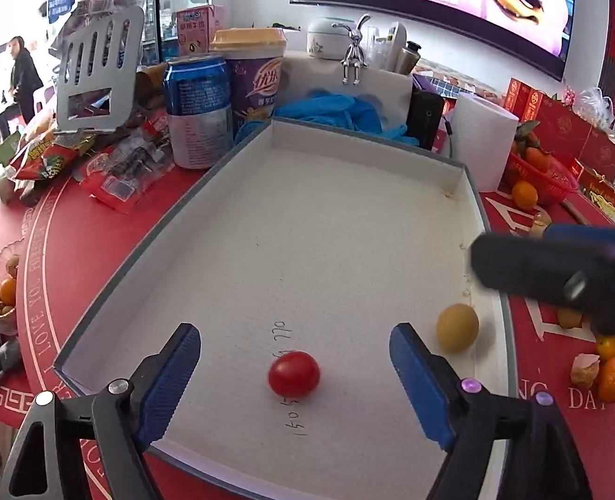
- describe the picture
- A gripper is over a white tray holding two small round items, on a red table cluttered with drinks, fruit and packaging.
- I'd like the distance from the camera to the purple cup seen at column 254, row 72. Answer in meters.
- 0.237m
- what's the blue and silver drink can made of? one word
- Metal
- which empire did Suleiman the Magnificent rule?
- He ruled the Ottoman Empire.
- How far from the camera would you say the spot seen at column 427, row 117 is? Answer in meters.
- 0.284m
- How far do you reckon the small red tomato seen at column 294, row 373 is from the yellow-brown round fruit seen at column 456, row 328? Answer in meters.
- 0.090m
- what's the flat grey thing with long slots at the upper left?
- It's a slotted spatula.
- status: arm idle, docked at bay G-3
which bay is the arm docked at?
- Bay G-3
